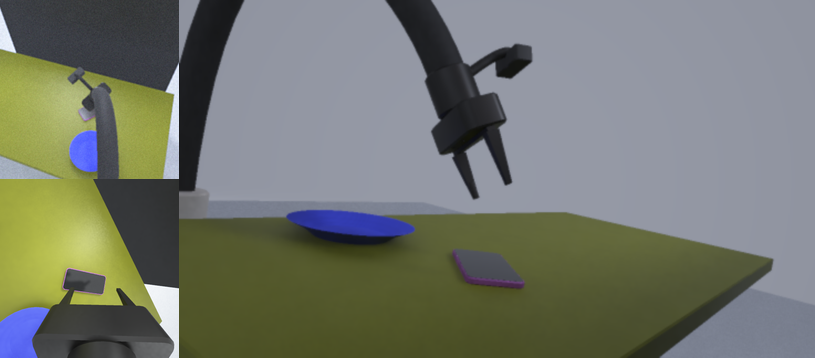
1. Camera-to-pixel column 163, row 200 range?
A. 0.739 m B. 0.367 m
B. 0.367 m
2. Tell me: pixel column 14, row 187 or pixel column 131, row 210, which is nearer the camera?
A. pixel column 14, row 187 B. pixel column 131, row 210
A. pixel column 14, row 187
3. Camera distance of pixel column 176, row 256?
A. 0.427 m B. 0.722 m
A. 0.427 m
